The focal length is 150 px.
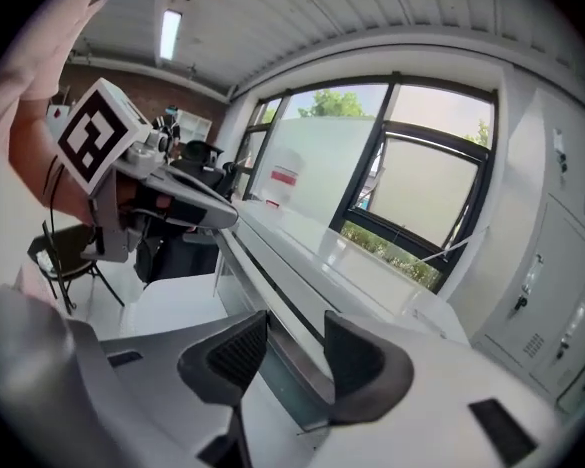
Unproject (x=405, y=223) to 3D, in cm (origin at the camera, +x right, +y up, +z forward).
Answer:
(90.4, 9.0, 104.0)

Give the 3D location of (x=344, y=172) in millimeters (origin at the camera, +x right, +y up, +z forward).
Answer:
(474, 568, 1294)

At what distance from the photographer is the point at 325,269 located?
13.0 centimetres

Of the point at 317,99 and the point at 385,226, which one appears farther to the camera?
the point at 317,99

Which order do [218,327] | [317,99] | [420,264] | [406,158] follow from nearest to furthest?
1. [218,327]
2. [420,264]
3. [406,158]
4. [317,99]

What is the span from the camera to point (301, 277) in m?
0.132

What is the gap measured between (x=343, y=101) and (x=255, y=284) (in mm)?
2025

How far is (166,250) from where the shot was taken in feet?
2.712

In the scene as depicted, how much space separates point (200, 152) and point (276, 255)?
111.3 cm

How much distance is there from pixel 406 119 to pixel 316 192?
1.084 meters

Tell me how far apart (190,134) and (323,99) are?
9.252ft

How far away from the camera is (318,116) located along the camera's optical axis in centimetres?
154.8

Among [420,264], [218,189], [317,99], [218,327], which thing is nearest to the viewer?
[218,327]

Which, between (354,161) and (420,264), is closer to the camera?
(420,264)

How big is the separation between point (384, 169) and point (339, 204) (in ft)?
1.722

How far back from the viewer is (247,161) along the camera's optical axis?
2.573 metres

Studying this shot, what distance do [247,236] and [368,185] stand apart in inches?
52.13

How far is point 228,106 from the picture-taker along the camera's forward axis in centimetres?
279.8

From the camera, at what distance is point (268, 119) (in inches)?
88.12

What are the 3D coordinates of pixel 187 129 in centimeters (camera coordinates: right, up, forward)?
(-223.7, 222.9, 249.8)

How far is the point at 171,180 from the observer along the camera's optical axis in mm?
119

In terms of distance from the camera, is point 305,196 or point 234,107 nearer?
point 305,196

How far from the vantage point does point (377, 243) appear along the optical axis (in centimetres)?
111.5
